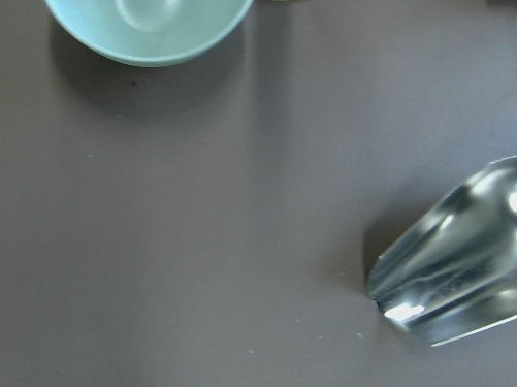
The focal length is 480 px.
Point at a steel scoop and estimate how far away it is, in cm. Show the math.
Position in the image: (462, 273)
Edge pixels: (445, 196), (492, 325)
Span in pixels = √((492 − 445)² + (325 − 196)²) = 137 px
Actual span ≈ 9.0 cm
Distance from the camera = focal length × actual span ÷ span in pixels = 480 × 9.0 ÷ 137 = 31.5 cm
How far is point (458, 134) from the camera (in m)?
0.342
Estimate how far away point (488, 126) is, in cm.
34.4
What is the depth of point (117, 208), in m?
0.320
